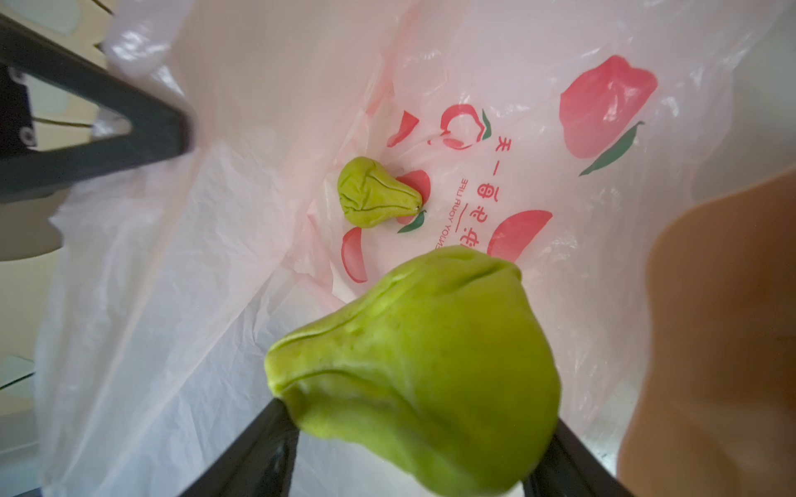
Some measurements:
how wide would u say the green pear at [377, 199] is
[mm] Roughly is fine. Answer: 66
